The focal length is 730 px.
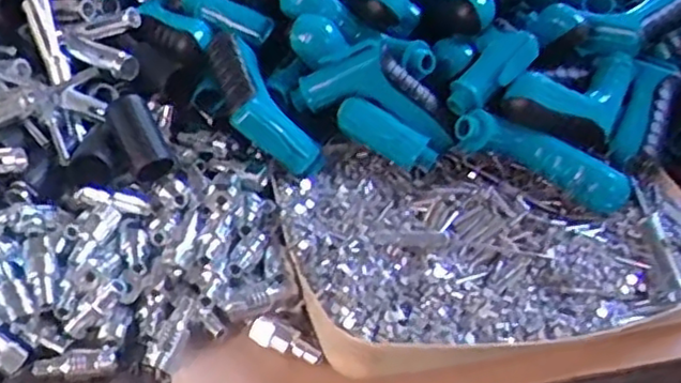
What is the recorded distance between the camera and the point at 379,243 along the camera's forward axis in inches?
21.17

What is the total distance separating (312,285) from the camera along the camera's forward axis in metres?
0.51

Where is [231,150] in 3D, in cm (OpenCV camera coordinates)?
(-9.3, -3.5, 61.9)

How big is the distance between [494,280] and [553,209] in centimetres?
12.6

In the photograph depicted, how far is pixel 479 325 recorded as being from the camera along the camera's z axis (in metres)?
0.50

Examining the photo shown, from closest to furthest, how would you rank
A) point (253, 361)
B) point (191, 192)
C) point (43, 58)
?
point (253, 361) < point (191, 192) < point (43, 58)

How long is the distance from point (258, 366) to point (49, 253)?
16.8cm

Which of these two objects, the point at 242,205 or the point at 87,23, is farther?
the point at 87,23

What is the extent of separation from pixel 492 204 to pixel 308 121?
0.560ft

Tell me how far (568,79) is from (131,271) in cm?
44.9

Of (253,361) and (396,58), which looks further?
(396,58)

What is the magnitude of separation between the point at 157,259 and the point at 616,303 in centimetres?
34.1

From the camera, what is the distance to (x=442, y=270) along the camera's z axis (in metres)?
0.52

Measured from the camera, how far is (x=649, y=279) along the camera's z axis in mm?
564

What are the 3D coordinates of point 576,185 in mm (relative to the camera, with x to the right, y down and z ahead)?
(196, -5, 605)

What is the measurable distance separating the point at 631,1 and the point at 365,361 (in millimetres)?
636

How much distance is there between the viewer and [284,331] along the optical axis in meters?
0.52

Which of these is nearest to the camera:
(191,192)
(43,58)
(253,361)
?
(253,361)

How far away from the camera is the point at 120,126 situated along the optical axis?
0.56 metres

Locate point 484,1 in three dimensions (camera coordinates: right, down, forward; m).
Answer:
(0.136, -0.180, 0.688)

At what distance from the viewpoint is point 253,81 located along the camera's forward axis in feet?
1.97

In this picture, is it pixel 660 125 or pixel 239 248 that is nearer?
pixel 239 248

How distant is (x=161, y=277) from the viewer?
52.2 cm
